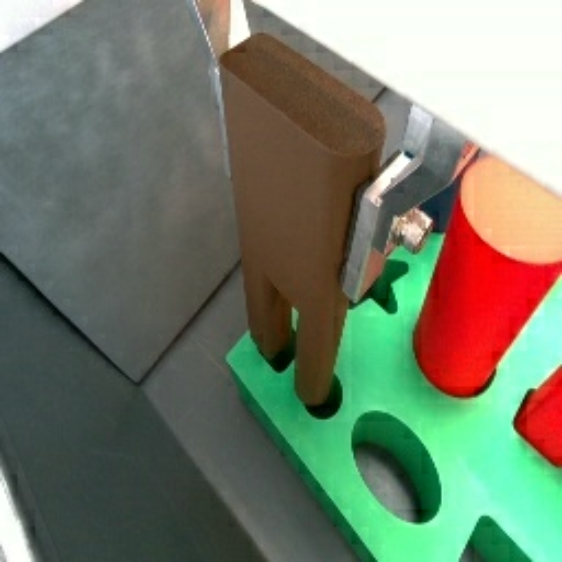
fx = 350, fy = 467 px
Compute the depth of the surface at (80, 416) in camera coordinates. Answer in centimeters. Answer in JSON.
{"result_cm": 19.1}

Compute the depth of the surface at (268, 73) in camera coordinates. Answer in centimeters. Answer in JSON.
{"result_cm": 12.5}

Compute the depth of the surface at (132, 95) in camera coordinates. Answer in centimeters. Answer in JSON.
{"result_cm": 29.2}

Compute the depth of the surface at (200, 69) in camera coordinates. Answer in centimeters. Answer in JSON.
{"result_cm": 32.1}

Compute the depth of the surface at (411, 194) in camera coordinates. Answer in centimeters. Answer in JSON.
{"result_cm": 10.3}

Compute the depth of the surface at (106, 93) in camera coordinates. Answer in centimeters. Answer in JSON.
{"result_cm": 28.2}

